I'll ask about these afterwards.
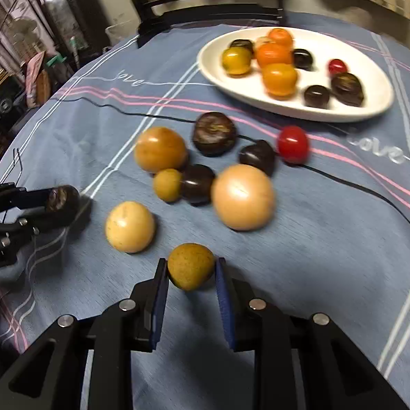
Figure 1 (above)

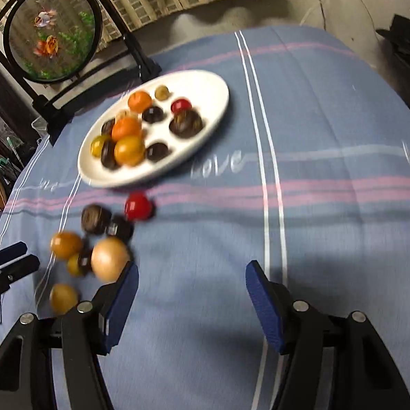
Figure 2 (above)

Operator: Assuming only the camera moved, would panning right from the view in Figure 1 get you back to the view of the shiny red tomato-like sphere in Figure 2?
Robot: Yes.
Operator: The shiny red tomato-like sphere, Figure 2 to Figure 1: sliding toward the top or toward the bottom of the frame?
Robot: Toward the top.
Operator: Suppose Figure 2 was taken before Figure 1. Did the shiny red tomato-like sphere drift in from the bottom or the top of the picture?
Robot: The bottom.
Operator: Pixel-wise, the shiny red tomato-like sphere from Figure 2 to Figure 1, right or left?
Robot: Right.
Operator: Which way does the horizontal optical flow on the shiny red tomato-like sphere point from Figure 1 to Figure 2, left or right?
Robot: Left.
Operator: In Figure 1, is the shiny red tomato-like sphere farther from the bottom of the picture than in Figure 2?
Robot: Yes.
